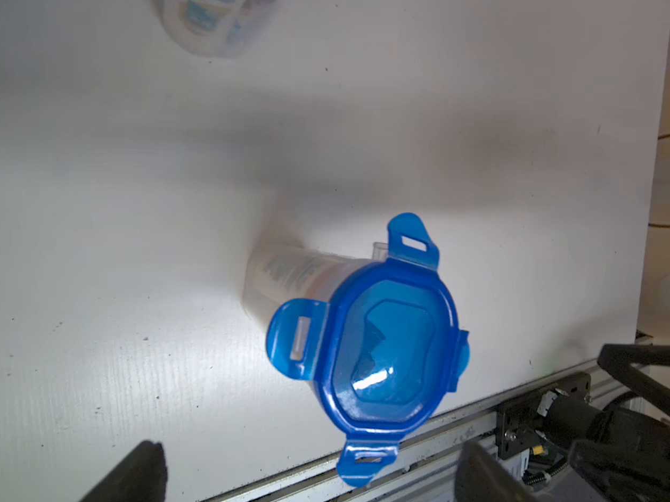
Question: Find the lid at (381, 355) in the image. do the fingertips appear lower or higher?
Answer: In the image, the fingertips appear lower than the lid at (381, 355).

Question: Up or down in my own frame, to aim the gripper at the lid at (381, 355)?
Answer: It's down in the gripper's frame.

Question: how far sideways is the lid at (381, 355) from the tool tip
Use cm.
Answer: Best guess: 3.4 cm right.

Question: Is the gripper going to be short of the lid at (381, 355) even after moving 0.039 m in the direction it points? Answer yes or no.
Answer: yes

